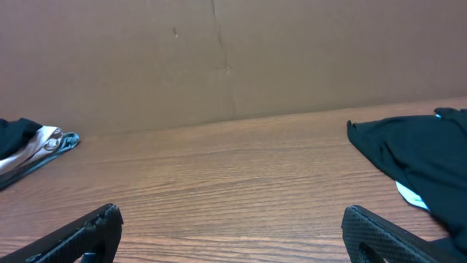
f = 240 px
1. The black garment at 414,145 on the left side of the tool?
No
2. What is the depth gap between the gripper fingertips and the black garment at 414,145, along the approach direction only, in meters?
0.262 m forward.
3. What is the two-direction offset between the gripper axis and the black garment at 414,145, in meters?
0.291 m right / 0.107 m down.
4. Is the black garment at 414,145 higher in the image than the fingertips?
Yes.
